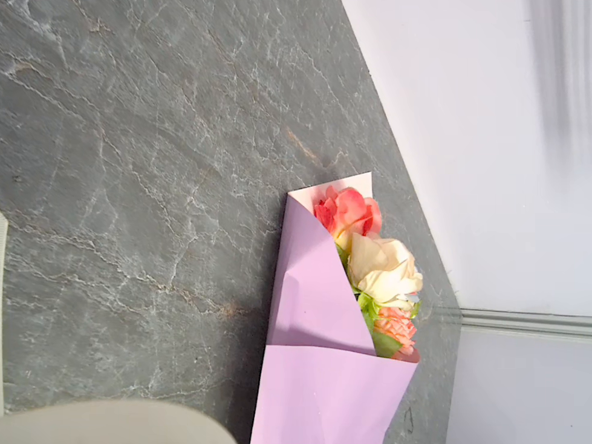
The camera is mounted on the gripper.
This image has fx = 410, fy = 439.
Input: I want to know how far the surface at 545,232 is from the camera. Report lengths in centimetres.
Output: 74.4cm
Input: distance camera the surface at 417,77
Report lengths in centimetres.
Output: 57.4cm
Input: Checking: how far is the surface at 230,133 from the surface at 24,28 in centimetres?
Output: 15.3cm
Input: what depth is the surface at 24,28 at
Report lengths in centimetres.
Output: 19.0cm
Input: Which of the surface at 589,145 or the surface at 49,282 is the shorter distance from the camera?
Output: the surface at 49,282
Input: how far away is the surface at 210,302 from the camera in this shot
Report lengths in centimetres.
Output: 28.6cm
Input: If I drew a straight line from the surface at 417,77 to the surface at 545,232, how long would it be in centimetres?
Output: 35.8cm
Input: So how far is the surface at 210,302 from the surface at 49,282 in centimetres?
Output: 11.8cm
